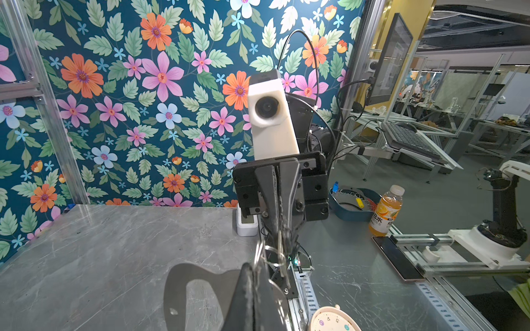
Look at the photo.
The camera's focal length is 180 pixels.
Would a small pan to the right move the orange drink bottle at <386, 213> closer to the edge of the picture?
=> no
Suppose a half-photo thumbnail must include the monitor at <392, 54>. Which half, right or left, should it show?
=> right
